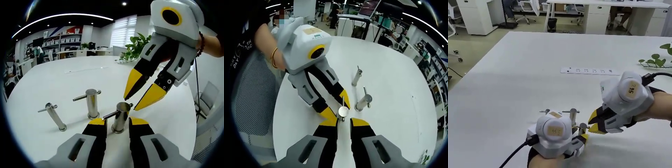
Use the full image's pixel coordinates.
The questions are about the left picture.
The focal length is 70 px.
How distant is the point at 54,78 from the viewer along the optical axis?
265mm

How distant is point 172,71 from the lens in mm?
73

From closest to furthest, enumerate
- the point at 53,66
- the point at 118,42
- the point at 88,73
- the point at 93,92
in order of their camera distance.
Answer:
the point at 93,92
the point at 88,73
the point at 53,66
the point at 118,42

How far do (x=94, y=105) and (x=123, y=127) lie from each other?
64mm

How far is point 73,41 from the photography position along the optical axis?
3535mm

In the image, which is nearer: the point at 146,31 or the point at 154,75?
the point at 154,75

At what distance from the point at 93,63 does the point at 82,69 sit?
0.526ft

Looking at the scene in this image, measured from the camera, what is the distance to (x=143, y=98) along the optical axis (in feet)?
0.296

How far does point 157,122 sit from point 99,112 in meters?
0.142

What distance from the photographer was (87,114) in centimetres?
14.8

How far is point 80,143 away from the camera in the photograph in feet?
0.156

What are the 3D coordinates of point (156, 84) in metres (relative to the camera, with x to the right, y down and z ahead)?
(0.050, -0.001, 0.084)

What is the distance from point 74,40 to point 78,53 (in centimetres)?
253.4

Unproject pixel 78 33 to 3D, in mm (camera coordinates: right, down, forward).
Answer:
(-2479, -3367, 3506)

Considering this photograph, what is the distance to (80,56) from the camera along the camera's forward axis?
234.6 centimetres

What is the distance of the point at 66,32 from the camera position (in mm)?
2949

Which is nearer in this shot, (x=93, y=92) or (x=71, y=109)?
(x=93, y=92)
